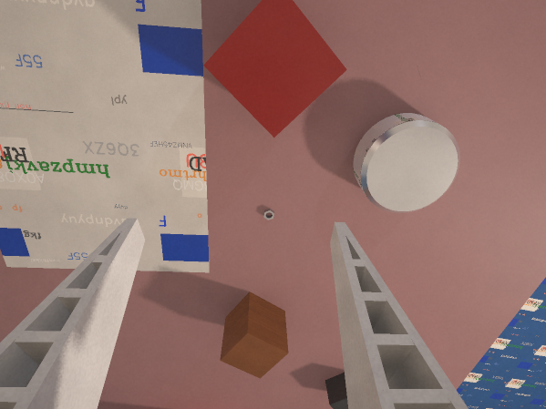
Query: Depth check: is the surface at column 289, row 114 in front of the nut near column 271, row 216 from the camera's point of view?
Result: Yep.
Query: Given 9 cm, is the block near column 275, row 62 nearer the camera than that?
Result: Nope.
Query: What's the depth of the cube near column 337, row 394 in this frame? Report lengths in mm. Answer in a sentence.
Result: The cube near column 337, row 394 sits 432 mm from the camera.
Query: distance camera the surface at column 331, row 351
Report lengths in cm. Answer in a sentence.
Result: The surface at column 331, row 351 has a depth from the camera of 43 cm.
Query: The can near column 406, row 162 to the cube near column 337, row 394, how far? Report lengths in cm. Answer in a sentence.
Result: The Euclidean distance from the can near column 406, row 162 to the cube near column 337, row 394 measures 33 cm.
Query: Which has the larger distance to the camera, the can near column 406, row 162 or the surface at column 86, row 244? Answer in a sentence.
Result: Between the can near column 406, row 162 and the surface at column 86, row 244, the one lying at greater depth is the surface at column 86, row 244.
